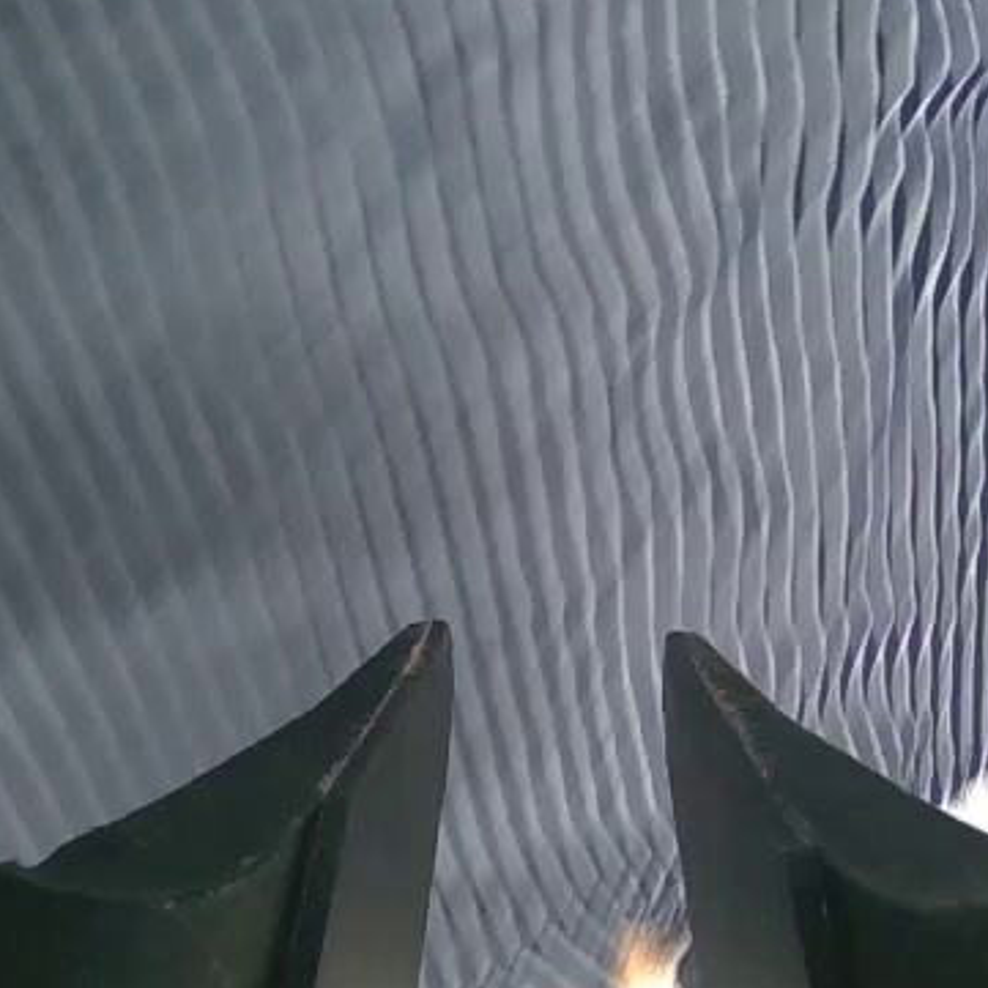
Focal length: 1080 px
Projected onto the approach axis, the distance from the fingertips to the striped cloth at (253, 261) comes to 5 cm.
